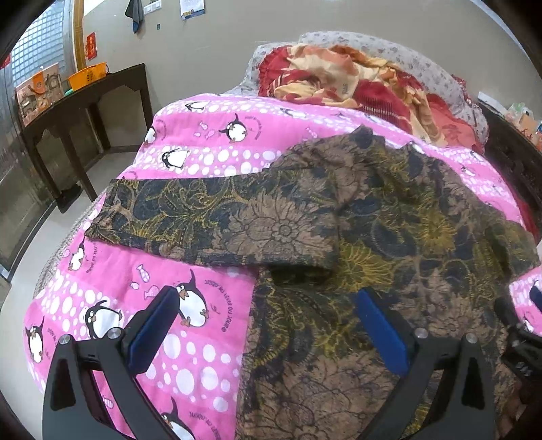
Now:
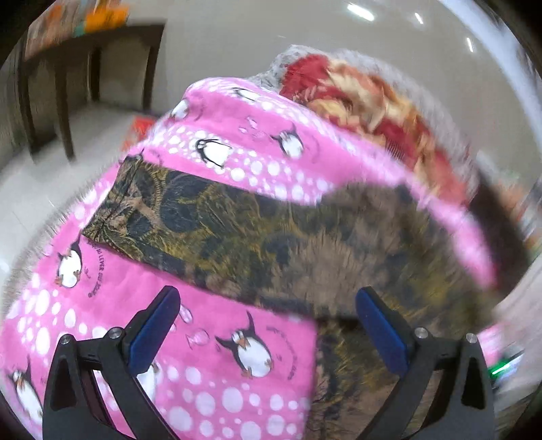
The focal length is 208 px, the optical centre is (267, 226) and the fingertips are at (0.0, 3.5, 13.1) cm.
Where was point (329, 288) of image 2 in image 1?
[261, 240]
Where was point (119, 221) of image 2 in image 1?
[106, 221]
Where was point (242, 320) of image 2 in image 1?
[185, 276]
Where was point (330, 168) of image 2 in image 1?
[274, 139]
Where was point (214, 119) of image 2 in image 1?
[175, 134]
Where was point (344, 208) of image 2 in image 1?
[287, 168]
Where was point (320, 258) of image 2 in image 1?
[258, 216]
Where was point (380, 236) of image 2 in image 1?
[330, 184]
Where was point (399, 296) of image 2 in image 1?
[372, 245]
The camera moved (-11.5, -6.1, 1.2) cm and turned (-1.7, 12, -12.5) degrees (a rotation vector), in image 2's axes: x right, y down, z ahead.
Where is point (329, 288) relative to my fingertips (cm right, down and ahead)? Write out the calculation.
Match in image 1: (261, 240)
Lens distortion: small
With the camera's turn undone = (261, 240) rotated by (1.7, -12, 12.5) degrees = (215, 228)
Shift in x = 215 - 329 = -114 px
Pixels from centre = 215 - 267 = -52 px
Depth = (focal length · move right - pixels from centre · move ahead) / shift = (208 · (-11.5) - (-52) · 1.2) / (-114) = (-2392 - (-62.4)) / (-114) = -2329.6 / (-114) = 20.4 cm
Right of the camera ≈ 6.4 cm
Down from the camera ≈ 6.5 cm
From the fingertips = (right, down, depth) - fingertips = (6.4, 6.5, 20.4) - (0.0, 3.5, 13.1) = (6.4, 3.0, 7.3) cm
Between the fingers? no
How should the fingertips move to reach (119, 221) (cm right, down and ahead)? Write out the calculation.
Match in image 1: (106, 221)
Lens distortion: too large to triangulate
Depth by eye ≈ 16.4 cm
Right of the camera ≈ -14.3 cm
Down from the camera ≈ -0.5 cm
From the fingertips = (right, down, depth) - fingertips = (-14.3, -0.5, 16.4) - (0.0, 3.5, 13.1) = (-14.3, -4.0, 3.3) cm
Between the fingers? no
